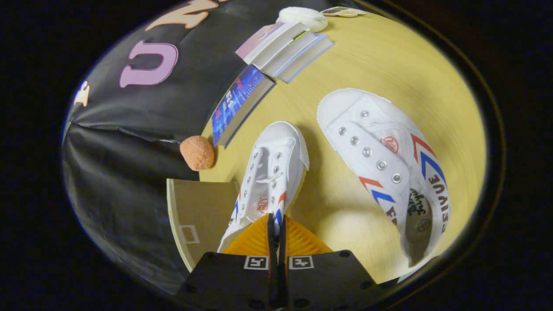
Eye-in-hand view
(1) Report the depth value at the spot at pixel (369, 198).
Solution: ~5.7 in.
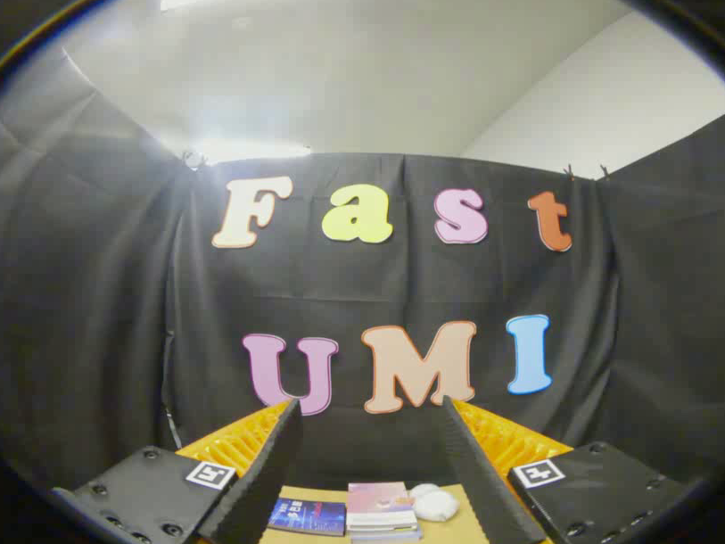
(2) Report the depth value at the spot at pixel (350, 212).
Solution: ~37.9 in.
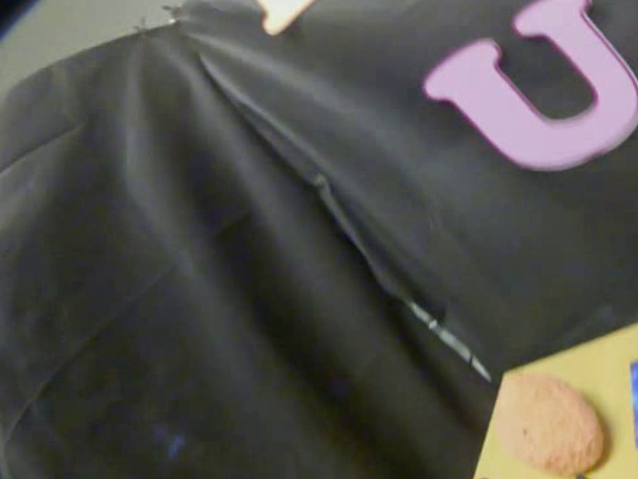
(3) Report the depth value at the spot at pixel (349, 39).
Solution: ~28.6 in.
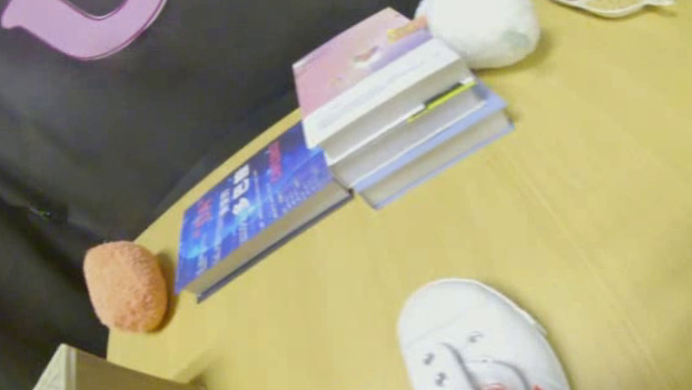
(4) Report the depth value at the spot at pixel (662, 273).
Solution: ~8.0 in.
